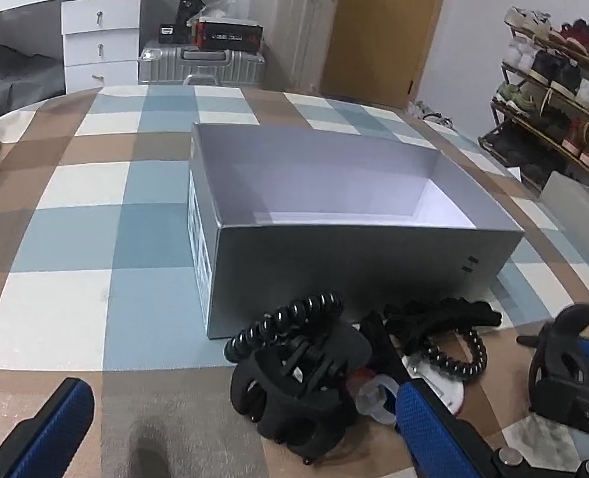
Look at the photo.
1. Report the depth value at the spot at pixel column 204, row 241. Measure in inches. Return JSON.
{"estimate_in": 6.0}
2. Work out how far the spot at pixel column 278, row 54 is from the camera's viewpoint. Measure in inches. Return JSON.
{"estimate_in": 57.0}
3. How far from the spot at pixel column 110, row 440 is the spot at pixel column 278, row 54 in inches? Return JSON.
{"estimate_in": 63.7}
4. how far away is the spot at pixel column 167, row 473 from the camera in this shot
Measure in inches. Return JSON.
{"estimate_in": 4.2}
5. For the spot at pixel column 122, row 179 and the spot at pixel column 507, row 377, which is farther from the camera? Return JSON.
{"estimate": "spot at pixel column 122, row 179"}
6. What's the camera depth reading for the spot at pixel column 110, row 440 in inches? Return JSON.
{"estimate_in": 4.3}
7. From this vantage point, how far off is the spot at pixel column 53, row 176 in inches? Return JSON.
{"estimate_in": 9.3}
